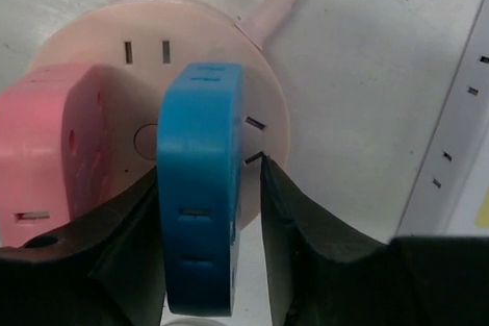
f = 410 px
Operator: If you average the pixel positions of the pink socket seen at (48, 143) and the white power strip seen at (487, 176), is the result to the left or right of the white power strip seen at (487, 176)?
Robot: left
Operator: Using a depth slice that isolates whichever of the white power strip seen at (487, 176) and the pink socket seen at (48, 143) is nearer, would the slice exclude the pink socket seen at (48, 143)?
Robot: no
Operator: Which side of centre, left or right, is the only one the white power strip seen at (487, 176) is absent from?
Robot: left
